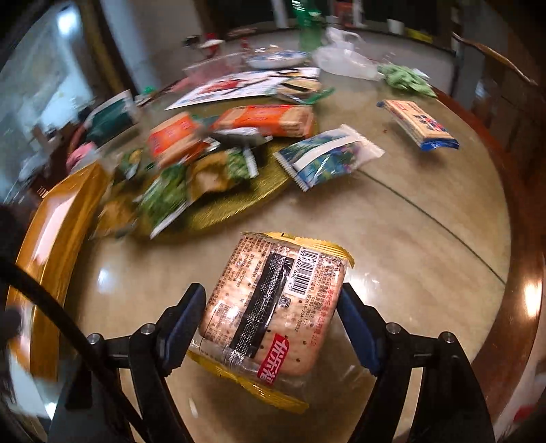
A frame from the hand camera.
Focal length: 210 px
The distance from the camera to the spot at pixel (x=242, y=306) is four inches.
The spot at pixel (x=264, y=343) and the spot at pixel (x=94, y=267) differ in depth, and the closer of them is the spot at pixel (x=264, y=343).
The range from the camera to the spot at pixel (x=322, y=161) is seven inches.
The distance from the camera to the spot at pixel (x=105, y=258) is eight inches.
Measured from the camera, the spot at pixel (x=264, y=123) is eight inches away.
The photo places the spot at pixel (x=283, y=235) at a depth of five inches.
